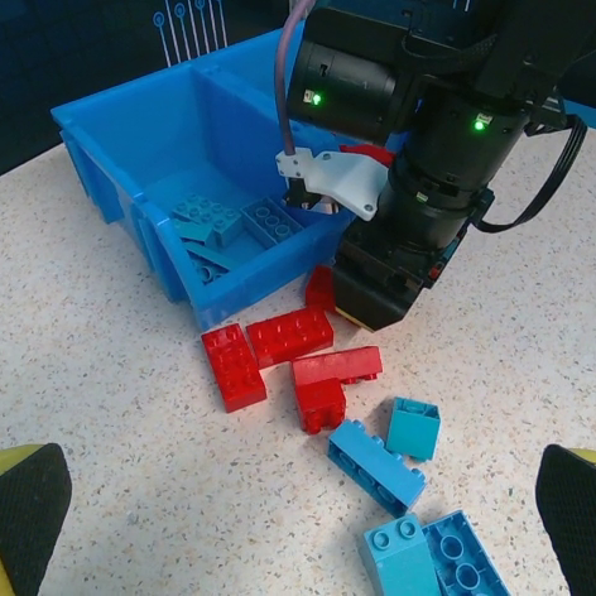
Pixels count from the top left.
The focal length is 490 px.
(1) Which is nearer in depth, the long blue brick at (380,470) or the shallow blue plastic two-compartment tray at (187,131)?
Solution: The long blue brick.
